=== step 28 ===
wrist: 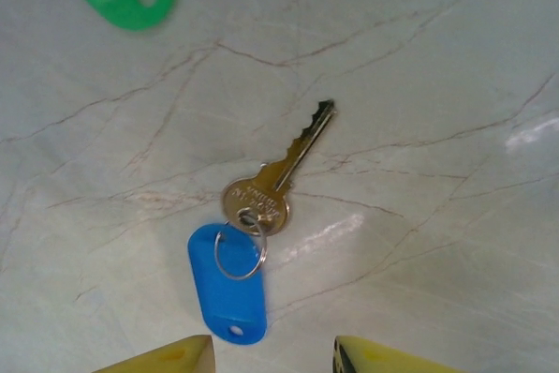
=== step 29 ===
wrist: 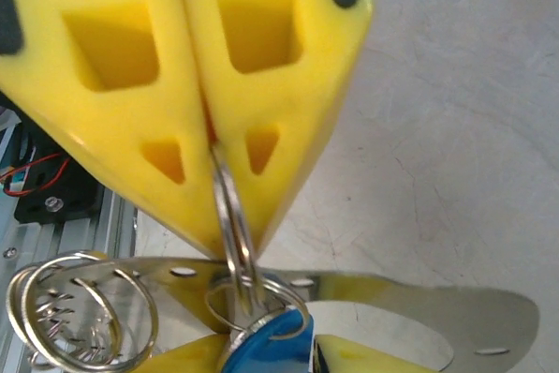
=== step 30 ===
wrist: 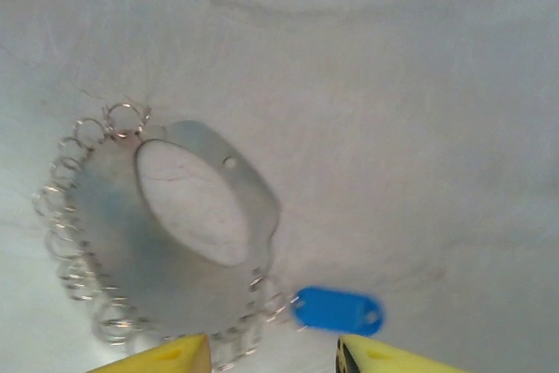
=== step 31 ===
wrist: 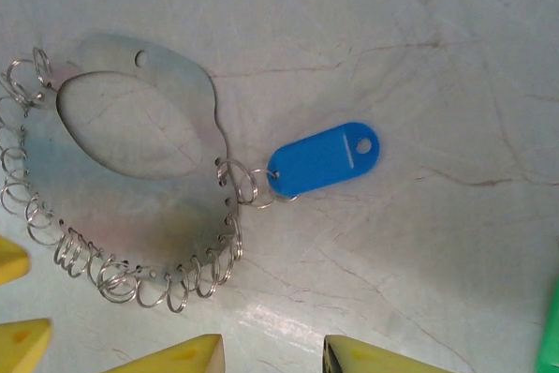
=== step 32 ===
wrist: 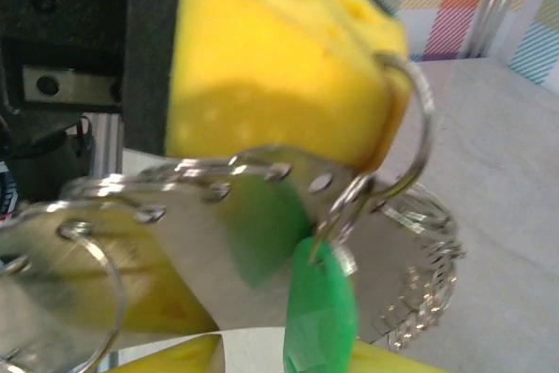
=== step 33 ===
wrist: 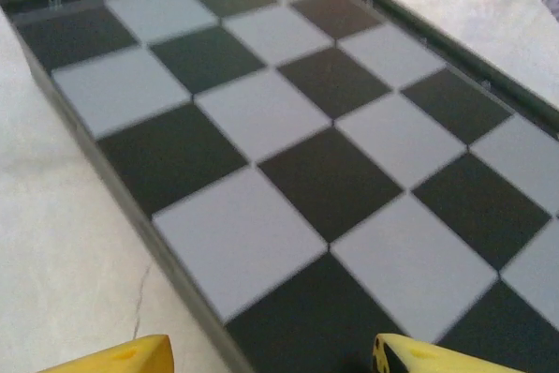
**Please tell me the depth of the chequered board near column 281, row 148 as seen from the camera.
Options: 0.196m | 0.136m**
0.136m

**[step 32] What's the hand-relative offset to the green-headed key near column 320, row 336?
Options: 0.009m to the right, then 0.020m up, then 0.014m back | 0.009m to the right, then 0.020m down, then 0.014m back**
0.009m to the right, then 0.020m up, then 0.014m back

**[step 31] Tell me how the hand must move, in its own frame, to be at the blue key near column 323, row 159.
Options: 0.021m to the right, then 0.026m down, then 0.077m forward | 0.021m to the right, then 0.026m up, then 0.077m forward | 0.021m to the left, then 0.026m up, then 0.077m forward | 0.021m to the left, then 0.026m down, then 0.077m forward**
0.021m to the right, then 0.026m up, then 0.077m forward

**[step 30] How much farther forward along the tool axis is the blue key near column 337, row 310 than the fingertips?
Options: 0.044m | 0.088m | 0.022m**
0.088m

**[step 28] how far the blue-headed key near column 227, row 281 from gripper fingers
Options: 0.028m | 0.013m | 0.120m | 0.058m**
0.028m

